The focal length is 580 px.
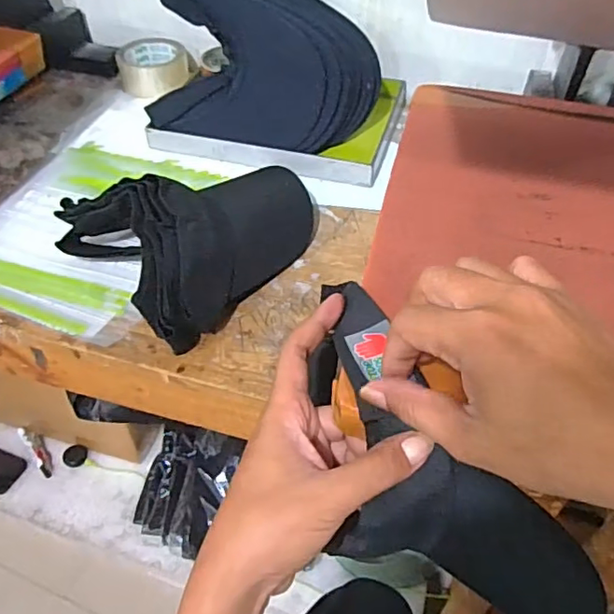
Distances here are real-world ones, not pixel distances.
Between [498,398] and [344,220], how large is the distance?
0.439 metres

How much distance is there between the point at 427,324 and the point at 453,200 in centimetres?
20.8

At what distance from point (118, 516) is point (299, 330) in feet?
3.031

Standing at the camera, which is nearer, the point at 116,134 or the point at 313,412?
the point at 313,412

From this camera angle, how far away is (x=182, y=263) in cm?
52.7

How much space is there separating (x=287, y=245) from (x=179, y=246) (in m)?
0.131

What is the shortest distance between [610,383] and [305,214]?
1.436 ft

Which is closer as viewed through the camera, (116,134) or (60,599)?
(116,134)

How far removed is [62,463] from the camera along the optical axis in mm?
1195

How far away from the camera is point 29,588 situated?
1.048 metres

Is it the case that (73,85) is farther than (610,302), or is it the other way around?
(73,85)

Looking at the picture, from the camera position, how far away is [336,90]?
0.699m

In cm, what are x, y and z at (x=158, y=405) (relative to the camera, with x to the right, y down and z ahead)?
(-15.4, 10.2, 59.6)

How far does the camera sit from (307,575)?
1.044 m

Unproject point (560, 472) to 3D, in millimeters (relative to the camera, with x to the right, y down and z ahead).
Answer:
(105, 69, 240)

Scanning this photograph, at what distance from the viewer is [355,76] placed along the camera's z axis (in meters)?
0.702

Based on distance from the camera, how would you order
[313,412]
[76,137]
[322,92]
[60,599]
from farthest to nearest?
[60,599] > [76,137] > [322,92] > [313,412]

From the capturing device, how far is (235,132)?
732 mm

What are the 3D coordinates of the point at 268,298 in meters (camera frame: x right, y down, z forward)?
(-0.039, -0.009, 0.586)

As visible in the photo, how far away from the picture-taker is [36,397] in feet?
3.975

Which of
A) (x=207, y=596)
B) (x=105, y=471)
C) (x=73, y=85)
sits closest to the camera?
(x=207, y=596)

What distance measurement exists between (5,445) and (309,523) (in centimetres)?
112.3

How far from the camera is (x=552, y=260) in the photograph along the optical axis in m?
0.408
